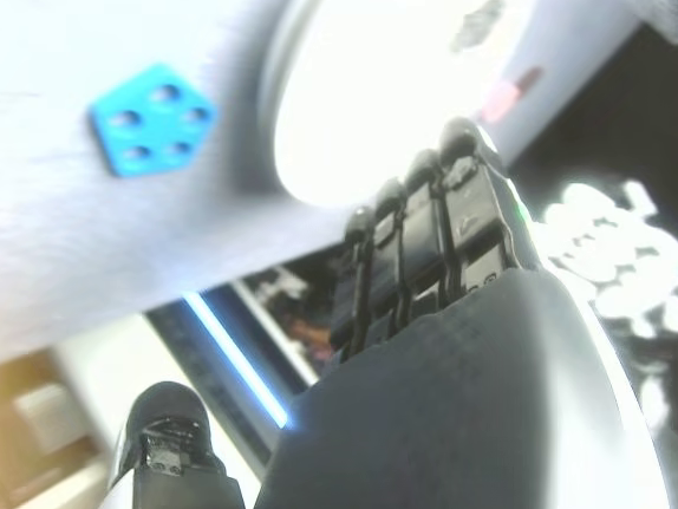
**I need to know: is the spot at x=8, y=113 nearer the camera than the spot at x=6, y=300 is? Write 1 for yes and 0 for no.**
1

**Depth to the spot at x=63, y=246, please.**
approximately 186 millimetres

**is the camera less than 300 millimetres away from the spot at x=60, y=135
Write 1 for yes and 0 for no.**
1

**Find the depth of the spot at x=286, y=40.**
approximately 170 millimetres

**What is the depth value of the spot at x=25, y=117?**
approximately 134 millimetres

